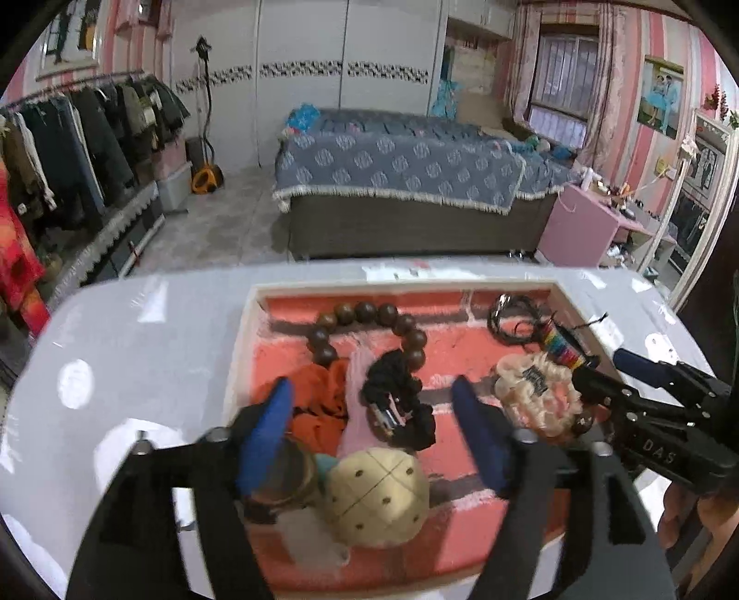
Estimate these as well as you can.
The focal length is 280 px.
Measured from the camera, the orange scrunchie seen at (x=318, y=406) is 0.16 m away.
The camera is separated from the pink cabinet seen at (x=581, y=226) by 1.35 m.
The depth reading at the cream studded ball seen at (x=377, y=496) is 0.12 m.
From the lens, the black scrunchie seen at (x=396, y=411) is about 0.16 m away.
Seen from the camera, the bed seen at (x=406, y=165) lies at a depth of 1.24 m.
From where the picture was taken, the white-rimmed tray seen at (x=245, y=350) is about 0.20 m away.
